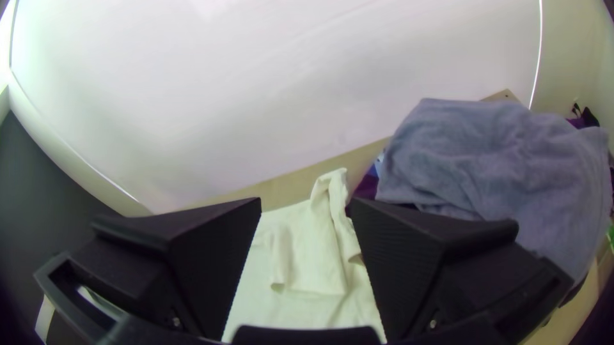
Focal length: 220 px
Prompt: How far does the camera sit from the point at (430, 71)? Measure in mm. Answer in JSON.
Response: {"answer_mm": 441}

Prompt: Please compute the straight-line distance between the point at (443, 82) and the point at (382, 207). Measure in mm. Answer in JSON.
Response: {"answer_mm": 526}

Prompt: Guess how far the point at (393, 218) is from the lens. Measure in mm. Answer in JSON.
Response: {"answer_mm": 64}

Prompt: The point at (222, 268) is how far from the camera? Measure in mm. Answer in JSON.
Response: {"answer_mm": 63}

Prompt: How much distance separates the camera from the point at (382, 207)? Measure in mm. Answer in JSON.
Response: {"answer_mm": 76}

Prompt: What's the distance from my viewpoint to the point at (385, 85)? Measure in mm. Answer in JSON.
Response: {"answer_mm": 474}

